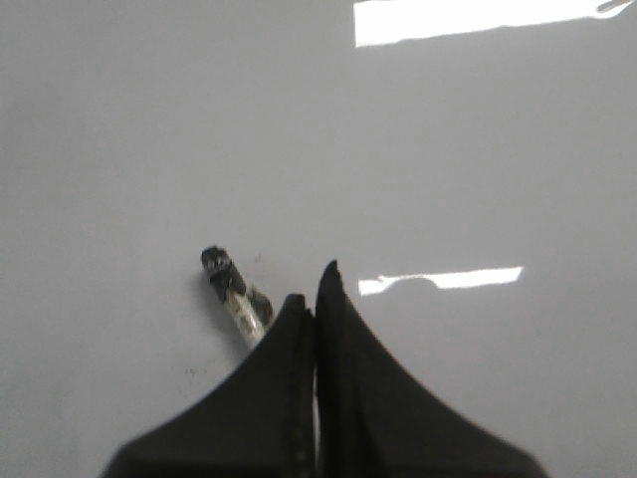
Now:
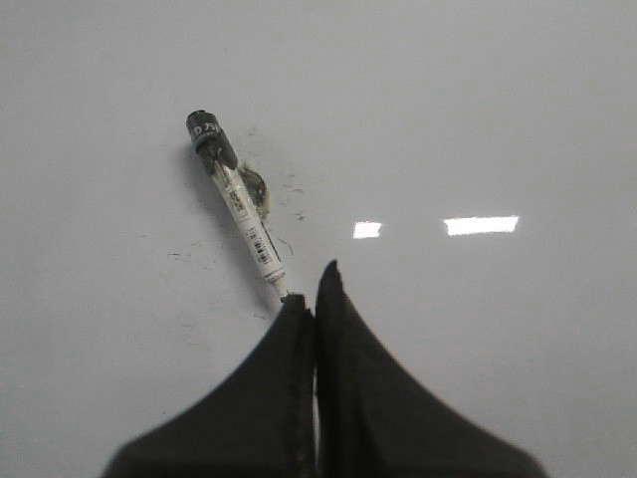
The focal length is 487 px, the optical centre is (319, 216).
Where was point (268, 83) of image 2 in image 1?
[270, 213]
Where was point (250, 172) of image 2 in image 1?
[257, 294]
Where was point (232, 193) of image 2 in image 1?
[242, 318]
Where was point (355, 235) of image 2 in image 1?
hidden
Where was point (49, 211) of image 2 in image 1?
[81, 337]
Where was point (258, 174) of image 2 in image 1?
[264, 295]
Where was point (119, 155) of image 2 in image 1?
[143, 283]
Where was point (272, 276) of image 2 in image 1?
hidden
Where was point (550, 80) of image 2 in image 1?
[514, 202]
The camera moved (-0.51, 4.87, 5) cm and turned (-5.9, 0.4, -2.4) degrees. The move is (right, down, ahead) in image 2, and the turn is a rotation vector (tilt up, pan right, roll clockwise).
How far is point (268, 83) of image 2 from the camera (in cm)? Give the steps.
In image 1: (270, 213)
Lens distortion: small
Corrected for the turn = (270, 213) rotated by (5.9, -0.4, 2.4) degrees = (267, 160)
Parallax in y = 160 - 83 = 77 px
Pixels from centre = 160 - 216 = -56 px
Depth = (focal length * move down - pixels from centre * move ahead) / parallax = (487 * 4.87 - (-56) * 5) / 77 = (2371.69 - (-280)) / 77 = 2651.69 / 77 = 34.4 cm
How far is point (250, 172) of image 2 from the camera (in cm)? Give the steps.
In image 1: (257, 294)
Lens distortion: small
Corrected for the turn = (257, 294) rotated by (5.9, -0.4, 2.4) degrees = (252, 241)
Parallax in y = 241 - 172 = 69 px
Pixels from centre = 241 - 216 = 25 px
Depth = (focal length * move down - pixels from centre * move ahead) / parallax = (487 * 4.87 - 25 * 5) / 69 = (2371.69 - 125) / 69 = 2246.69 / 69 = 32.6 cm
